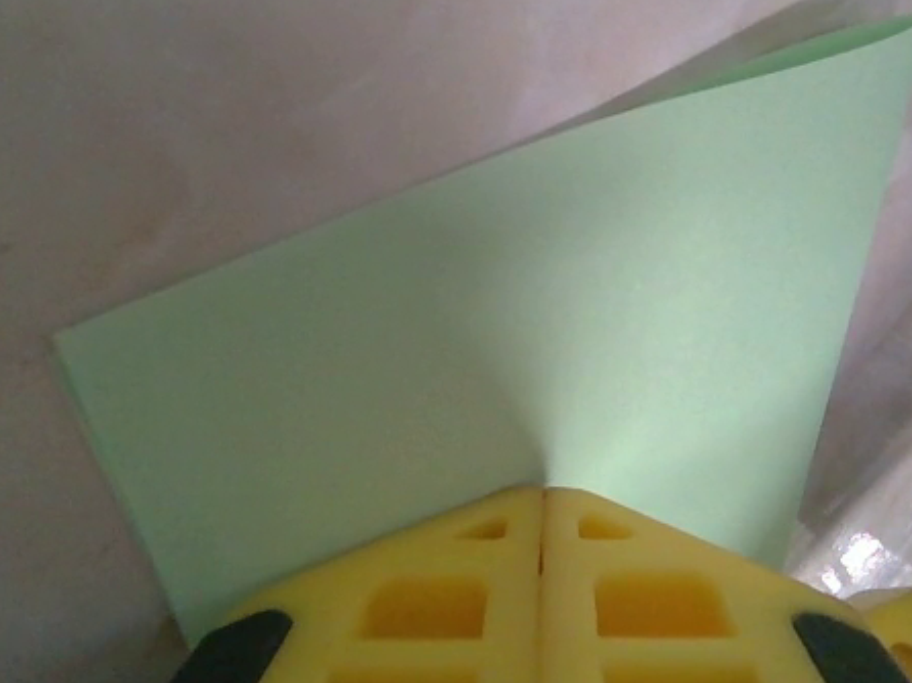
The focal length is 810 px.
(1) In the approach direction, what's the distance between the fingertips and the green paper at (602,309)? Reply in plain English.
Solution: 0.5 cm more.
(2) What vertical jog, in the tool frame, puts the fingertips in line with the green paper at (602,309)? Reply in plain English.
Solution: It's 2.7 cm up in the gripper's frame.
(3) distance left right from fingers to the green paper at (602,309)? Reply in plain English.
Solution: 0.7 cm right, more or less.
